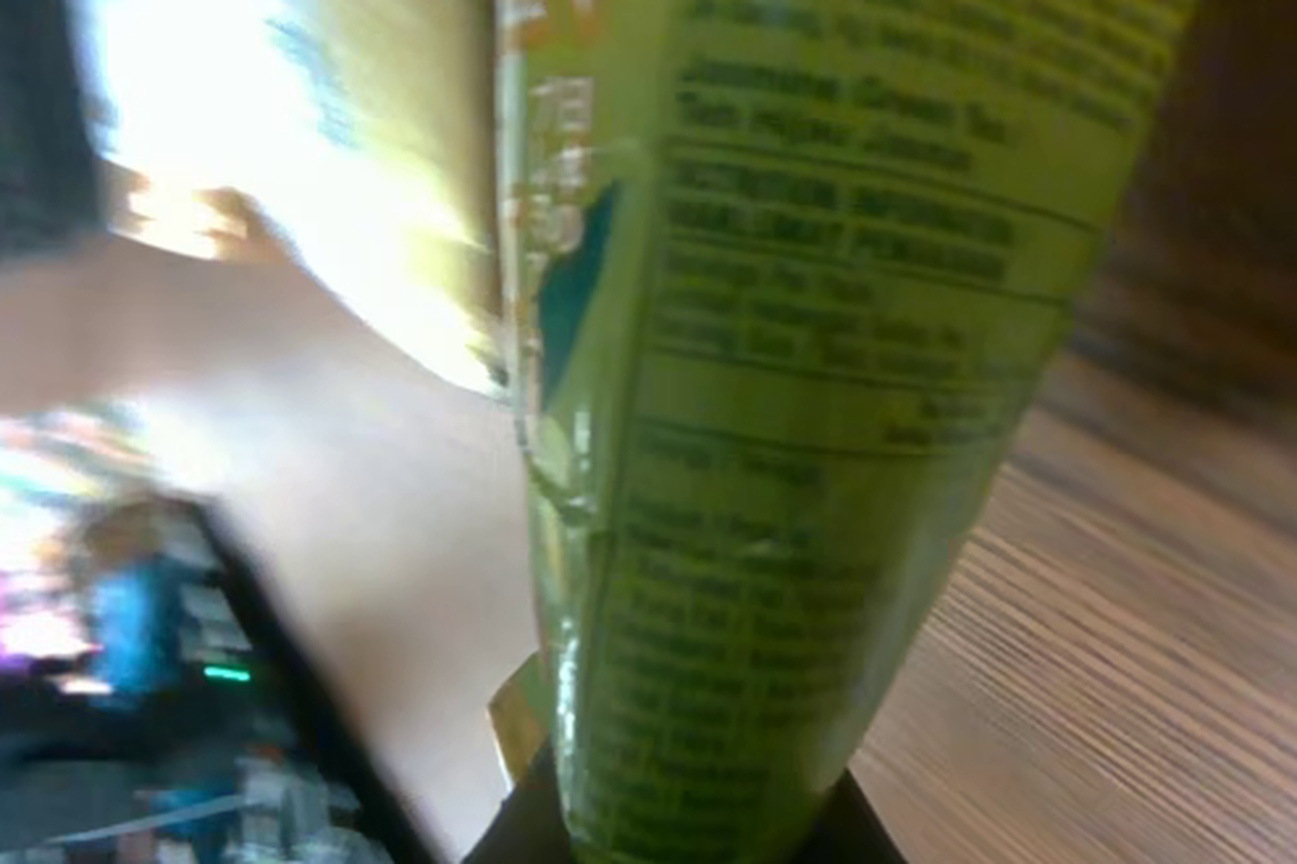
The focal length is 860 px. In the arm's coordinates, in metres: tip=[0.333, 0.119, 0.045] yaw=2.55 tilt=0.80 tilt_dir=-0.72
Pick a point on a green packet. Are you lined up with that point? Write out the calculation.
Green packet: at (828, 129)
Going straight down, the gripper lands at: (960, 554)
Error right in the image ≈ 0.022 m, after correcting for the viewing angle (in raw pixels, the point is left of the landing spot)
Error up in the image ≈ 0.064 m
Image right, in the arm's axes = (cos(yaw), sin(yaw)) = (cos(2.55), sin(2.55)) = (-0.830, 0.558)
Image up, in the arm's axes = (-sin(yaw), cos(yaw)) = (-0.558, -0.830)
Move = error right × image right + error up × image up = 0.022 × (-0.830, 0.558) + 0.064 × (-0.558, -0.830) = (-0.054, -0.041) m
New position = tip + move = (0.333, 0.119) + (-0.054, -0.041) = (0.279, 0.078) m
Distance to move = √((-0.054)² + (-0.041)²) = 0.068 m
Lined up (within 0.02 m)? 0.068 ≥ 0.02, so no
